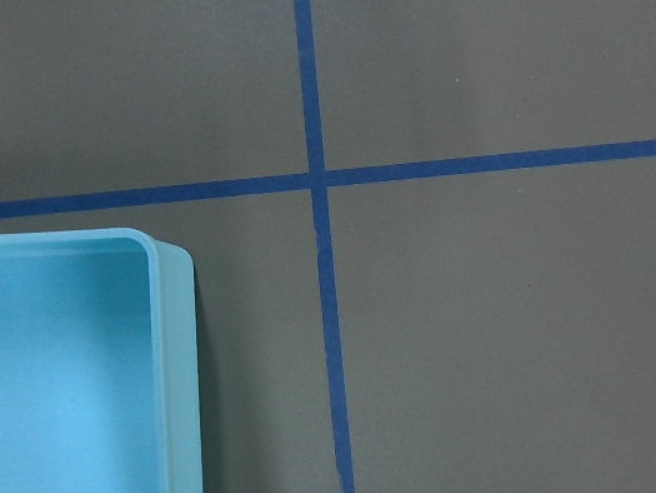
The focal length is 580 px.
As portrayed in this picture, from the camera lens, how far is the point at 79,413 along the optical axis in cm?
36.3

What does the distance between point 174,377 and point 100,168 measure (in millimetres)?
152

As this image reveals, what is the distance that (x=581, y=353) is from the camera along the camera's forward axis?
363mm

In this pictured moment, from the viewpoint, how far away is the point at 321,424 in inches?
14.39

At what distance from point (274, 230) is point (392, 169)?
0.276ft

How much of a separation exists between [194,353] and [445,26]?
25.5 centimetres

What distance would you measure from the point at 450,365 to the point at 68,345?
24.0cm

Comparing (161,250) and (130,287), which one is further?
(130,287)

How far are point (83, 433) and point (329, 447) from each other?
15.4 cm

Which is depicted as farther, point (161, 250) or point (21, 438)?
point (21, 438)

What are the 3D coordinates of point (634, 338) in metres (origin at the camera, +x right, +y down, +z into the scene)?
(0.195, 0.059, 0.363)

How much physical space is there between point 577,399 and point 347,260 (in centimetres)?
17.1

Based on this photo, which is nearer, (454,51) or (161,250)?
(161,250)

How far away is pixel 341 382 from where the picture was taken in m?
0.365

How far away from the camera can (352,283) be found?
1.195 feet

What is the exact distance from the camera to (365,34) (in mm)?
361

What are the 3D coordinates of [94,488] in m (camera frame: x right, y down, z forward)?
(-0.146, 0.151, 0.364)

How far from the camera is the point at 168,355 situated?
27.5 centimetres

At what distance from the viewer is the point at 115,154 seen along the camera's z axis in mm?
364

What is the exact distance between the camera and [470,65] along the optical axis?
14.21 inches

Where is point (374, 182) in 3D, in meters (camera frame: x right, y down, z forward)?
(0.029, -0.041, 0.363)
